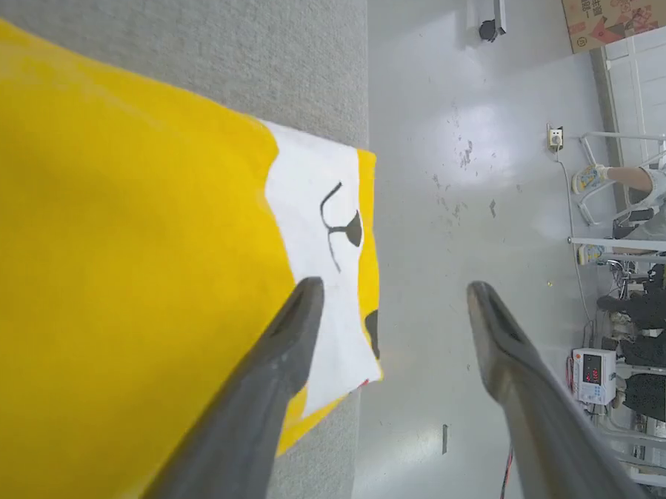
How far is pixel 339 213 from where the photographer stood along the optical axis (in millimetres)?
178

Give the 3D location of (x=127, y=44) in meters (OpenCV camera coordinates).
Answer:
(-0.061, -0.061, 0.115)

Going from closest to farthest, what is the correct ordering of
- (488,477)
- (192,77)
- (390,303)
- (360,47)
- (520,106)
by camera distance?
(192,77), (360,47), (390,303), (488,477), (520,106)

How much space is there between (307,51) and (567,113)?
2048mm

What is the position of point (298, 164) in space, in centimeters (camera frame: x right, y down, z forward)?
(-1.4, -3.6, 15.8)

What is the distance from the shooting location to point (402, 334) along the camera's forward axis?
2.576 ft

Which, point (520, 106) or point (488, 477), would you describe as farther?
point (520, 106)

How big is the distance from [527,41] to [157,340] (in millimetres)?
1737

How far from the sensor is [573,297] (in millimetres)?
1670

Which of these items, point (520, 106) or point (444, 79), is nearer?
point (444, 79)

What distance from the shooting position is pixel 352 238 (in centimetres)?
18.6

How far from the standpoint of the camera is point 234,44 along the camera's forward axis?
142mm

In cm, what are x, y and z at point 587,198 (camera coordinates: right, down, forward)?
(133.8, -27.3, 176.5)

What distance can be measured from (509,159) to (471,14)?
47.1 centimetres

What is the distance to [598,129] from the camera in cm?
217.5

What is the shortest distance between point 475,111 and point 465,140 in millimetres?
127

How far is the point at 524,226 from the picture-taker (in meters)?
1.289

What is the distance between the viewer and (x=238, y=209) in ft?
0.439

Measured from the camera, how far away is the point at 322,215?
169 mm

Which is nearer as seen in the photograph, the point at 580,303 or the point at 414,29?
the point at 414,29

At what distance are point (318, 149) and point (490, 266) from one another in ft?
3.451

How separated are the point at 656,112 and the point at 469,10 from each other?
7.435ft

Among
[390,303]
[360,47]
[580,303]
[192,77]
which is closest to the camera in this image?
[192,77]
